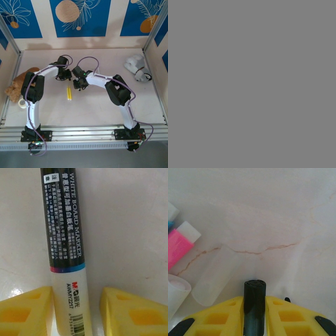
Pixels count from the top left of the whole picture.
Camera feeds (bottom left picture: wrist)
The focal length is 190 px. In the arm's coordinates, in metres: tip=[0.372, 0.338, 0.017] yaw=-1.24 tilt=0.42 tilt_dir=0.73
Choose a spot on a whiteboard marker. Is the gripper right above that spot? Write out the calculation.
Whiteboard marker: at (63, 222)
Going straight down, the gripper lands at: (78, 295)
Gap right in the picture ≈ -0.004 m
Gap up in the picture ≈ 0.037 m
Picture right, in the arm's axes = (cos(yaw), sin(yaw)) = (cos(-1.24), sin(-1.24)) = (0.325, -0.946)
Picture up, in the arm's axes = (-sin(yaw), cos(yaw)) = (0.946, 0.325)
Move = gap right × picture right + gap up × picture up = -0.004 × (0.325, -0.946) + 0.037 × (0.946, 0.325) = (0.034, 0.016) m
Target = tip + move = (0.372, 0.338) + (0.034, 0.016) = (0.406, 0.354) m
Distance to move = √(0.034² + 0.016²) = 0.038 m
Lined up (within 0.02 m)? 0.038 ≥ 0.02, so no
